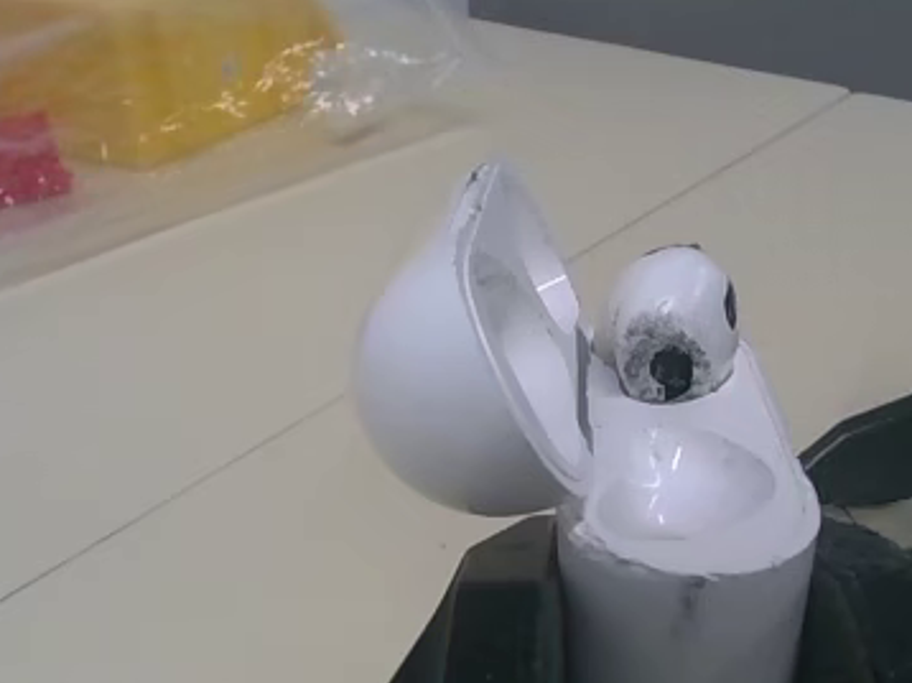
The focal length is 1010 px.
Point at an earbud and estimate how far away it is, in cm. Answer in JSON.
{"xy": [671, 337], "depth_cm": 8.3}
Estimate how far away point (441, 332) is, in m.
0.076
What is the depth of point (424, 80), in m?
0.532
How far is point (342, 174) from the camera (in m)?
0.509
